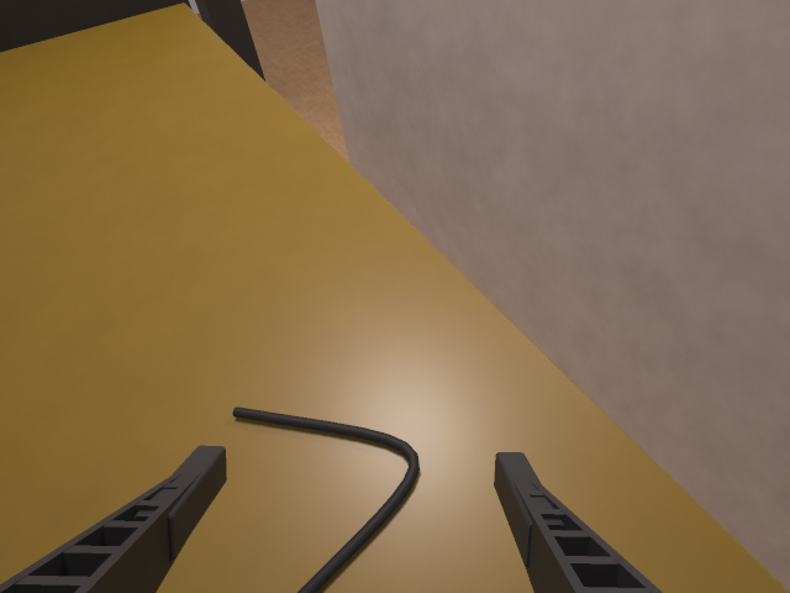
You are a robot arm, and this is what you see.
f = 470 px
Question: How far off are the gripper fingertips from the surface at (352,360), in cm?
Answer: 18.5 cm

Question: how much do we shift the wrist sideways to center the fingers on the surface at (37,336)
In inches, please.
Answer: left 11.5 in

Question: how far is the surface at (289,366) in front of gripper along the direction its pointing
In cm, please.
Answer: 18.5 cm

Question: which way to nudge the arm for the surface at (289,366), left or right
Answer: left

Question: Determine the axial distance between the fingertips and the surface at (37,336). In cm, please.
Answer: 23.8 cm

